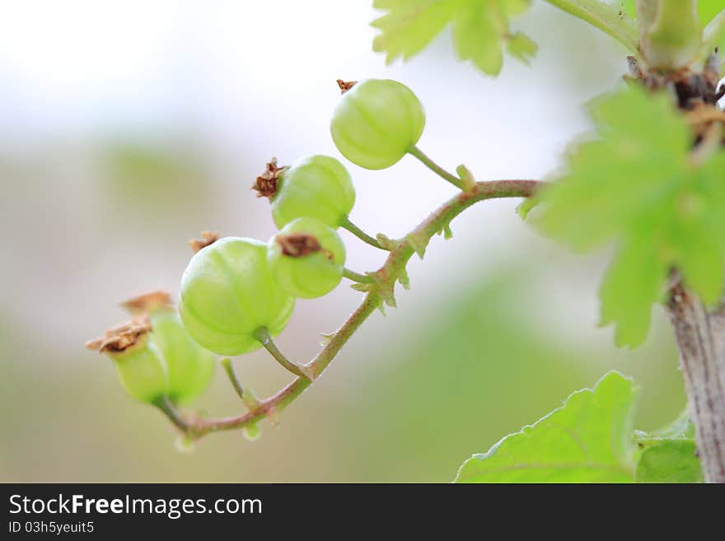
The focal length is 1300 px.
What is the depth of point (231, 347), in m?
0.089
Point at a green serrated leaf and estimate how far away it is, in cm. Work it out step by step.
Pixel: (568, 441)
Edge pixels: (456, 481), (630, 417)
Size in the image = √((630 − 456)² + (481 − 417)²) = 185 px
Real size ≈ 1.3 cm
Distance = focal length × real size / size in the image = 1300 × 1.3 / 185 = 9.1 cm
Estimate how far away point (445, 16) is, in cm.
8.0
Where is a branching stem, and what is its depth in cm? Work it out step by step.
Pixel: (365, 305)
Edge pixels: (190, 437), (533, 180)
Size in the image = √((533 − 190)² + (437 − 180)²) = 429 px
Real size ≈ 2.7 cm
Distance = focal length × real size / size in the image = 1300 × 2.7 / 429 = 8.2 cm
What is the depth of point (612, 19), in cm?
8.3
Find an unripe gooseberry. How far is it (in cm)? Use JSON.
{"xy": [231, 296], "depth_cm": 8.5}
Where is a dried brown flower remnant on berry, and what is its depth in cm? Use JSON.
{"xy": [121, 336], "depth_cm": 9.3}
